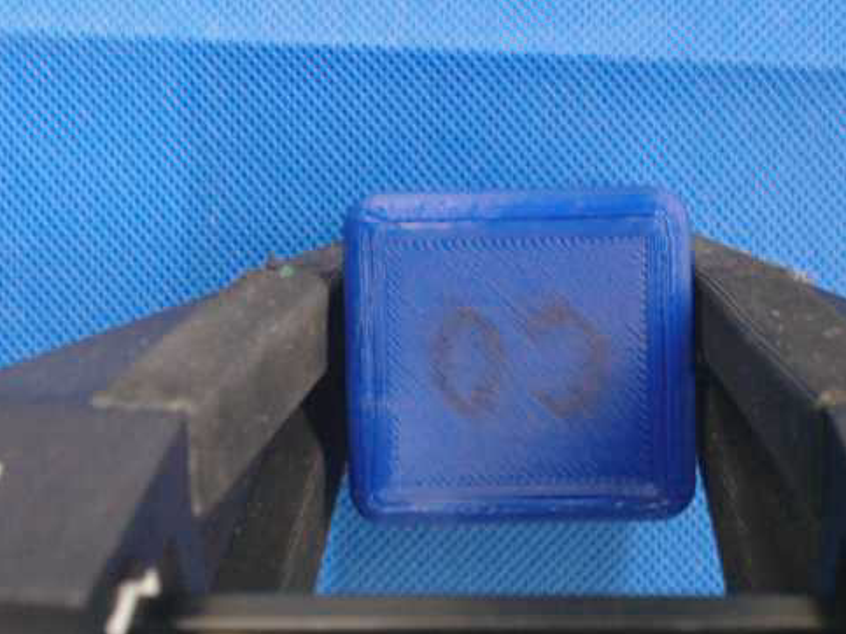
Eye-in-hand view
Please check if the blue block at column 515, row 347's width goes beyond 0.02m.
Yes.
